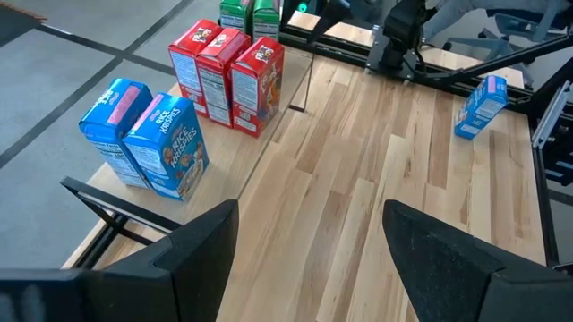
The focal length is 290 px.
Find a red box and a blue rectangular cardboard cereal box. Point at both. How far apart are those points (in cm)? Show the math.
Red box: at (257, 67), depth ≈ 35.0 cm
Blue rectangular cardboard cereal box: at (110, 117), depth ≈ 29.4 cm
Difference in the image plane ≈ 16.0 cm
Depth difference = 35.0 − 29.4 = 5.6 cm
Total distance = √(difference in the image plane² + depth difference²) = √(16.0² + 5.6²) = 17.0 cm
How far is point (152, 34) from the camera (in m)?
2.153
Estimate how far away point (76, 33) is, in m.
2.093
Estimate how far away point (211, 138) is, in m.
0.441
